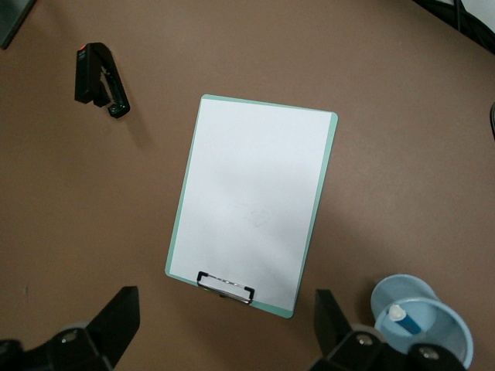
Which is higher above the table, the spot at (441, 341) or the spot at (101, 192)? spot at (441, 341)
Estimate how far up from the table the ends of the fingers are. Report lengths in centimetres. 29.0
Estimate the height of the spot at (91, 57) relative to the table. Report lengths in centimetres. 5.5
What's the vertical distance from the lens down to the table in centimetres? 44.4
